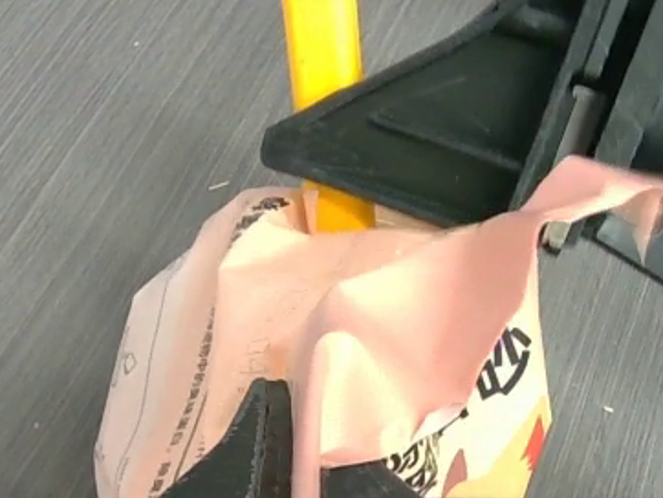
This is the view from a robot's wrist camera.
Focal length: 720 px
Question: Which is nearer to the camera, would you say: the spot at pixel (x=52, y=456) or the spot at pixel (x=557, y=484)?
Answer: the spot at pixel (x=52, y=456)

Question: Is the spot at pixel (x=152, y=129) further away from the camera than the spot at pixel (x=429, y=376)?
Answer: yes

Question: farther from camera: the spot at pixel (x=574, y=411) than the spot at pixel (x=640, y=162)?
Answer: yes

